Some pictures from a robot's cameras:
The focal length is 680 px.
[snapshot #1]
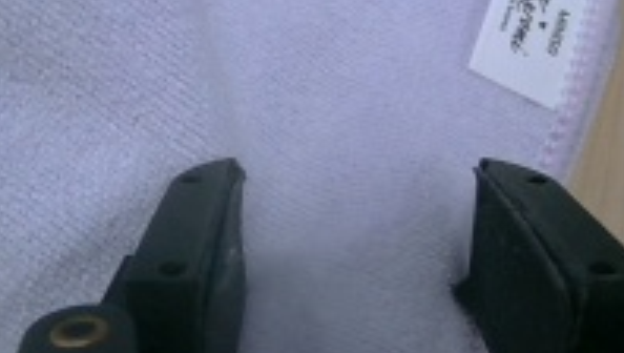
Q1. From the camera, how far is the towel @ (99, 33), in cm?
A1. 10.9 cm.

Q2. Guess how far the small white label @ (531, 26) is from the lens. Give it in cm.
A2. 16.8 cm.

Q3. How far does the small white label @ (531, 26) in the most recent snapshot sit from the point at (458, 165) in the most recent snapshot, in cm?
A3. 5.6 cm.

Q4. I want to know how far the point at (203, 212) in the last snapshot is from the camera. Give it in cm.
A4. 8.7 cm.

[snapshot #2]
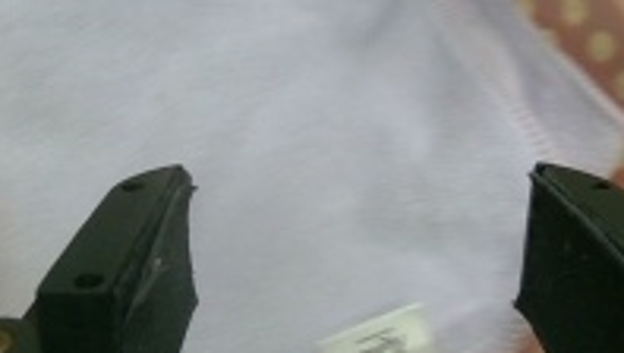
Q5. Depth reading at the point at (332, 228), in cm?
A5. 18.5 cm.

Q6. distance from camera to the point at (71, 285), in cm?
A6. 6.8 cm.

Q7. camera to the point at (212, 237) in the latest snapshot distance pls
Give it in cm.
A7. 17.7 cm.

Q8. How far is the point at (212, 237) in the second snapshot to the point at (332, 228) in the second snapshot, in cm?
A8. 3.2 cm.

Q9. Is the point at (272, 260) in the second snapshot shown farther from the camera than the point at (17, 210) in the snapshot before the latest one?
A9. Yes.

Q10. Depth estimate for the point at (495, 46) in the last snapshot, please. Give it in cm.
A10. 22.3 cm.

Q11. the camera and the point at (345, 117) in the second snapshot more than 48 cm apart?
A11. No.

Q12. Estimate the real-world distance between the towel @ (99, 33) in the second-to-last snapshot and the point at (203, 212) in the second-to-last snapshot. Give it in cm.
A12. 4.1 cm.

